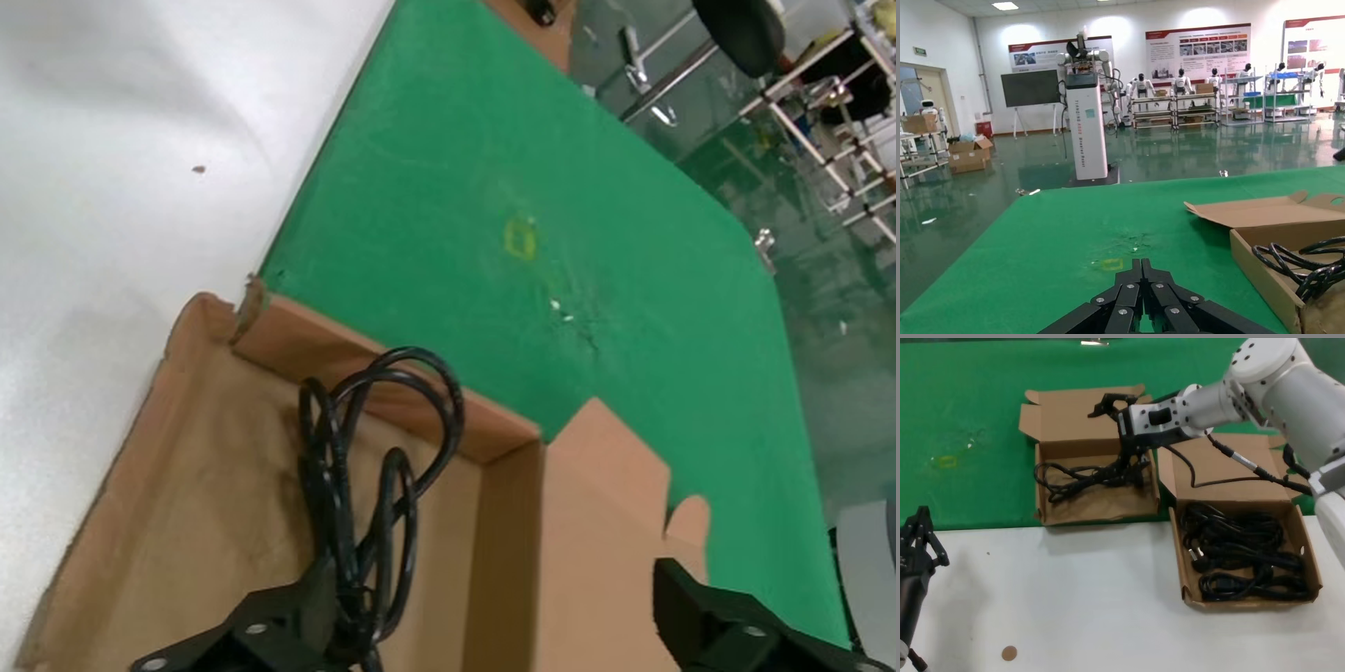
### How much more distant than the box floor near (x=184, y=508) is the surface at (x=163, y=19)? Answer in centimetres. Number only.
12.9

### Depth to the surface at (x=8, y=44), please. Answer in centimetres. Number only.
33.4

### Compute the norm of the vector from the surface at (x=759, y=65) to the box floor near (x=184, y=508). Answer in centimetres. Number only.
221.4

### depth from camera for the surface at (x=857, y=395)
Answer in centimetres. Number only.
308.1

